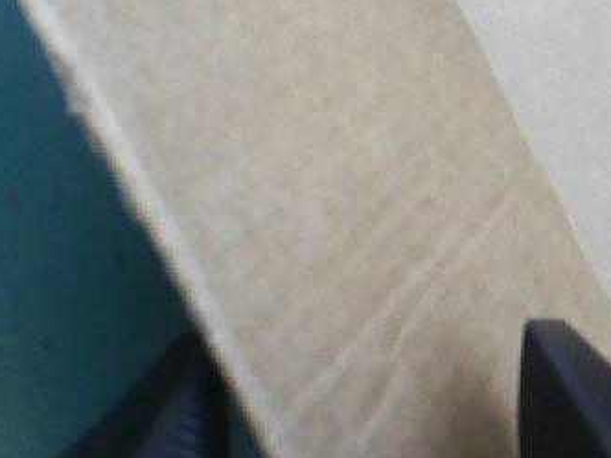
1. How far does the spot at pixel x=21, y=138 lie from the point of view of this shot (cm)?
approximately 20.8 centimetres
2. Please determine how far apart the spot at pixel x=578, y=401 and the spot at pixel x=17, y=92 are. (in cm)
approximately 15.4 centimetres
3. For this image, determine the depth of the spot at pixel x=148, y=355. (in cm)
approximately 21.3 centimetres
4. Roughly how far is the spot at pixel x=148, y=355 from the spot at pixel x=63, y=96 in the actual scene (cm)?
approximately 6.2 centimetres
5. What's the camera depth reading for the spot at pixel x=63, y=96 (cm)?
approximately 20.8 centimetres
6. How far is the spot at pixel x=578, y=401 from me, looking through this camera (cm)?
approximately 9.4 centimetres
